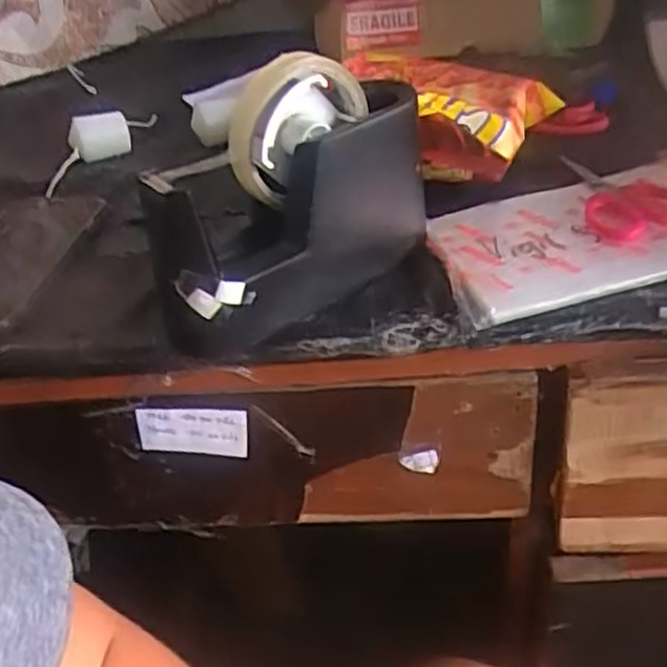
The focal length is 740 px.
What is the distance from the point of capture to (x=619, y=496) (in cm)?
46.1

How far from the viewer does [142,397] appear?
454 mm

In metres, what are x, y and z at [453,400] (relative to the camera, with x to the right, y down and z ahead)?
(0.072, 0.040, 0.448)

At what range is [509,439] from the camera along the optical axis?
460mm

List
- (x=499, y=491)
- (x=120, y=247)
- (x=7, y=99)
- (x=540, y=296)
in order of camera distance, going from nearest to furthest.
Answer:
(x=540, y=296)
(x=499, y=491)
(x=120, y=247)
(x=7, y=99)

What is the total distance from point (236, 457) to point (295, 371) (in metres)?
0.078

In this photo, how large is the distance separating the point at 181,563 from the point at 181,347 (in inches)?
12.18

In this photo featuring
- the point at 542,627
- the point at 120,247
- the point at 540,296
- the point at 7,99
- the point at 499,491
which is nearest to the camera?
the point at 540,296

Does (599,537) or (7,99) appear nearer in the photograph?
(599,537)

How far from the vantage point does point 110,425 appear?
1.526 ft

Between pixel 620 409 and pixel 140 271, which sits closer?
pixel 620 409

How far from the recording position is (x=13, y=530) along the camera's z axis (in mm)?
297

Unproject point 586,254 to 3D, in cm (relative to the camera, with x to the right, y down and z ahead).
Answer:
(15.5, -4.8, 45.3)

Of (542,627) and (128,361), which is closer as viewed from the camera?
(128,361)

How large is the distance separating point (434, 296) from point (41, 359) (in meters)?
0.234

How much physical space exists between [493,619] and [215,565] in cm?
24.1

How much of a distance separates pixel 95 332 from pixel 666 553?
393mm

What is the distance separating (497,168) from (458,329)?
0.391ft

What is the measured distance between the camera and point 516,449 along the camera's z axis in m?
0.461

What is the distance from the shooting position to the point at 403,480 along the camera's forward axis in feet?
1.566

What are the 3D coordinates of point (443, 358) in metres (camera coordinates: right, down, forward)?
(0.064, 0.015, 0.431)

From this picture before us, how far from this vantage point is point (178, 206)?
1.195ft

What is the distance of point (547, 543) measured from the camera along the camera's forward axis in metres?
0.564
